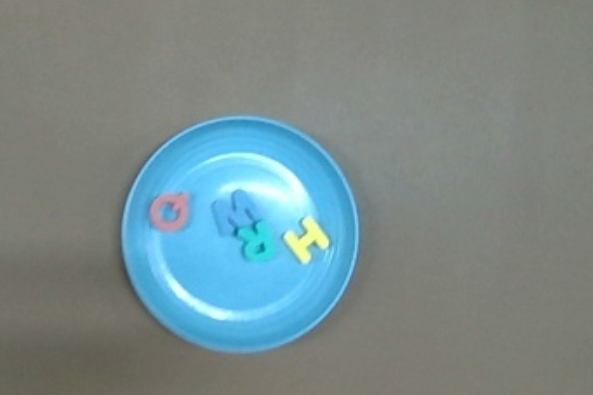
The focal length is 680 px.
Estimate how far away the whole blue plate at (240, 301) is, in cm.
56.9
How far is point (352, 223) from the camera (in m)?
0.57
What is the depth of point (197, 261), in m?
0.58
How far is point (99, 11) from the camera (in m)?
0.58
